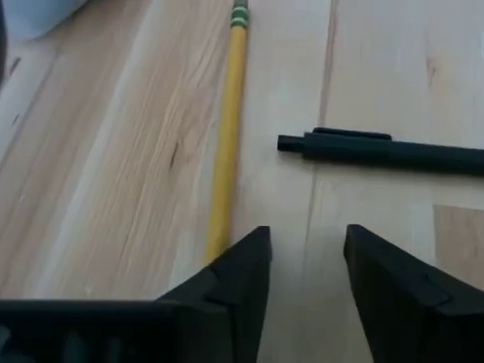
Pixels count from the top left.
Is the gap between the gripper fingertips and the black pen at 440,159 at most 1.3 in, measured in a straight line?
No
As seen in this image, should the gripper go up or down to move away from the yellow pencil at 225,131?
Down
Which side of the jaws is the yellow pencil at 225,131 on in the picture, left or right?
Left
